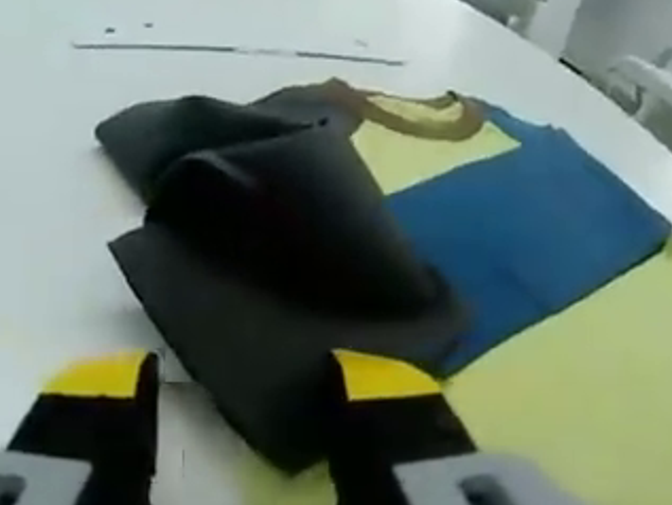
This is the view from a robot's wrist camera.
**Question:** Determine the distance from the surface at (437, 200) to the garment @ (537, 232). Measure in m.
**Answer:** Around 0.068 m

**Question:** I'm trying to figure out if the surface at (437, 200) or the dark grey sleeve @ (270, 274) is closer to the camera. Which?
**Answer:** The dark grey sleeve @ (270, 274)

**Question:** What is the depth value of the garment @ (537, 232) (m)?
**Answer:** Around 0.245 m

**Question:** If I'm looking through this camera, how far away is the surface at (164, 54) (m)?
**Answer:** Around 0.285 m

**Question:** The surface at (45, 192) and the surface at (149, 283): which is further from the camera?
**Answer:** The surface at (45, 192)

